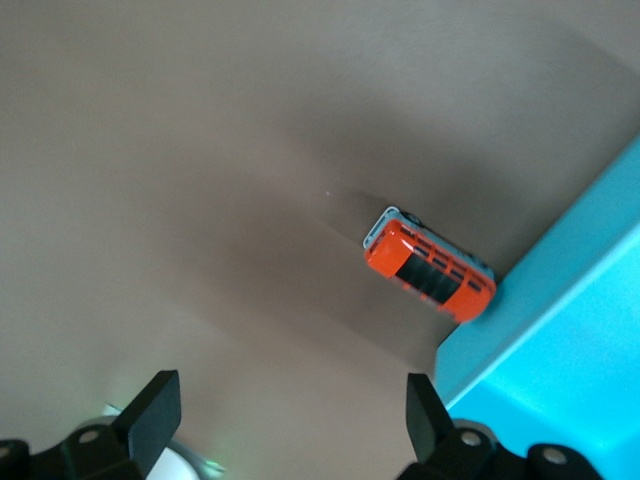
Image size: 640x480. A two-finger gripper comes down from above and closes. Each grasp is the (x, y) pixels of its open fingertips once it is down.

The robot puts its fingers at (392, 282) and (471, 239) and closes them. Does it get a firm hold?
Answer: Yes

